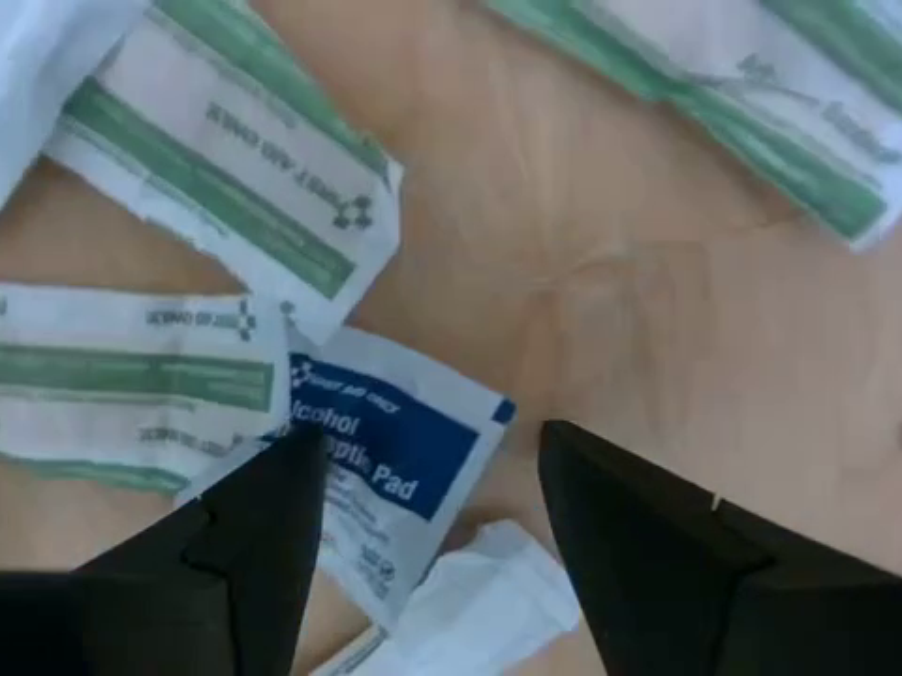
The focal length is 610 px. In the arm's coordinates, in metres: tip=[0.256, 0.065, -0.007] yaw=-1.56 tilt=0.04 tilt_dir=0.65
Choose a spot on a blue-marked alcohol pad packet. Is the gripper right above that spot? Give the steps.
Blue-marked alcohol pad packet: pixel (397, 460)
Going straight down, the gripper lands at: (436, 446)
Offset right in the picture: about -0.007 m
Offset up in the picture: about -0.001 m
Picture right, in the arm's axes = (cos(yaw), sin(yaw)) = (cos(-1.56), sin(-1.56)) = (0.011, -1.000)
Picture up, in the arm's axes = (-sin(yaw), cos(yaw)) = (1.000, 0.011)
Move = offset right * picture right + offset up * picture up = -0.007 * (0.011, -1.000) + (-0.001) * (1.000, 0.011) = (-0.001, 0.007) m
Target = tip + move = (0.256, 0.065) + (-0.001, 0.007) = (0.255, 0.072) m
Length of the move = sqrt((-0.001)^2 + 0.007^2) = 0.007 m
Lined up (within 0.02 m)? 0.007 < 0.02, so yes
